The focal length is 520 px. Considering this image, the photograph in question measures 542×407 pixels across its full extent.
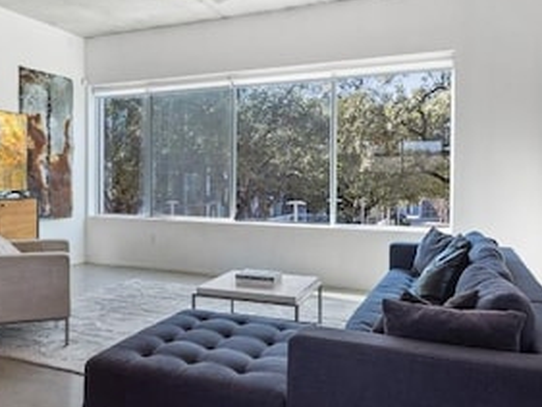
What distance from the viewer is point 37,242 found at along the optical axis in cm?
408

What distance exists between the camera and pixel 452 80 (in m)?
5.18

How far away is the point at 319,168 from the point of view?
18.8 feet

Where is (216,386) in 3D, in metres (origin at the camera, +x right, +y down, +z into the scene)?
(-0.21, 0.67, 1.91)

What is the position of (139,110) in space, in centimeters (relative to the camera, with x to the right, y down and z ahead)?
(-175, -122, 660)

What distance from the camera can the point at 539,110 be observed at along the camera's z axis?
4.88 metres

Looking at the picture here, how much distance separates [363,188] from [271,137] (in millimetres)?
1188

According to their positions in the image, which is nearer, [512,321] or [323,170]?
[512,321]

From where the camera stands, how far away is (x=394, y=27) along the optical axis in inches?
207

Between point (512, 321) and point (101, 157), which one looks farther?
point (101, 157)

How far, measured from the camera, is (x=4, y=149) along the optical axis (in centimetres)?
509

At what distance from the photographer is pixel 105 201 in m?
6.85

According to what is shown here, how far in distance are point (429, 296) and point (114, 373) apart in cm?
158

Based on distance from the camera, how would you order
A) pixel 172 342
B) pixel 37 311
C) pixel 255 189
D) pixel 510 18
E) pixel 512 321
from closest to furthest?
pixel 512 321
pixel 172 342
pixel 37 311
pixel 510 18
pixel 255 189

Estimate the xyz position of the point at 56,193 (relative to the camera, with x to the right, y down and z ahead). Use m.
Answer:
(-2.69, -0.13, 6.20)

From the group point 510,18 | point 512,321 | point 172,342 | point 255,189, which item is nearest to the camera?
point 512,321

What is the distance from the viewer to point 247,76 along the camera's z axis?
592 centimetres

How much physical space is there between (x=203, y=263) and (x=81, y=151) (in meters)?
2.25

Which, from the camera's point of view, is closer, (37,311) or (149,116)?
(37,311)

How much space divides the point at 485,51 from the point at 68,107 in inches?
187

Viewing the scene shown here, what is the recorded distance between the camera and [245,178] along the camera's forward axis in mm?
6059

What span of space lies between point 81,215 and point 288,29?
3.57 metres

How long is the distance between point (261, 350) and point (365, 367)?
726 millimetres
